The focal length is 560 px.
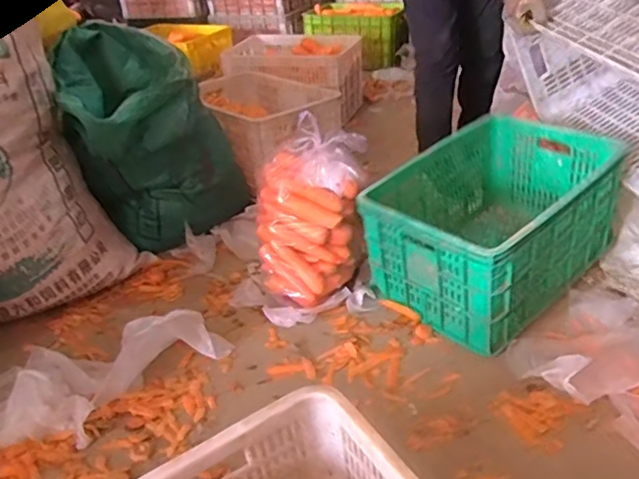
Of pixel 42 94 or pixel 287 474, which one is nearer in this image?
pixel 287 474

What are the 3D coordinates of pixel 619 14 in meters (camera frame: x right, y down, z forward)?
(0.563, -0.424, 1.059)

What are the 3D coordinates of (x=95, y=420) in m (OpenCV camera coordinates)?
(-0.399, 0.324, 1.006)

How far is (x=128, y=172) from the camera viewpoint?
132.9 centimetres

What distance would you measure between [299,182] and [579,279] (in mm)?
655

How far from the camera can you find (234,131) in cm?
163.5

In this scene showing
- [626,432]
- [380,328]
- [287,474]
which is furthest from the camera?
[380,328]

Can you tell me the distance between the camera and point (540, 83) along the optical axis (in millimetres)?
1406

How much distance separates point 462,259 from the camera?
3.339ft

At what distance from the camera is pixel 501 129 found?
1362mm

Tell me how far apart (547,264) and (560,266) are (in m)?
0.056

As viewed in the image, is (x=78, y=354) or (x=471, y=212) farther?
(x=471, y=212)

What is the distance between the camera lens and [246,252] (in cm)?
145.1

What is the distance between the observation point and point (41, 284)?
1213 millimetres

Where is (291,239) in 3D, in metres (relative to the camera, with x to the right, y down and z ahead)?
(-0.059, -0.001, 1.193)

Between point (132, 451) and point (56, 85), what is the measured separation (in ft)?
2.671

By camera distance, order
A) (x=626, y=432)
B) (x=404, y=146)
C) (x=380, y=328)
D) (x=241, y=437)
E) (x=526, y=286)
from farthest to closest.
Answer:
(x=404, y=146) → (x=380, y=328) → (x=526, y=286) → (x=626, y=432) → (x=241, y=437)

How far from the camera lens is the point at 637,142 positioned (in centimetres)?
121.9

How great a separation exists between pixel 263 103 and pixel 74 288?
968 millimetres

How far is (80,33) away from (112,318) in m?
0.688

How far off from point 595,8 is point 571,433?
2.650ft

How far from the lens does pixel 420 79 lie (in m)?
1.528

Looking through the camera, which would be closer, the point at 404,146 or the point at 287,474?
the point at 287,474
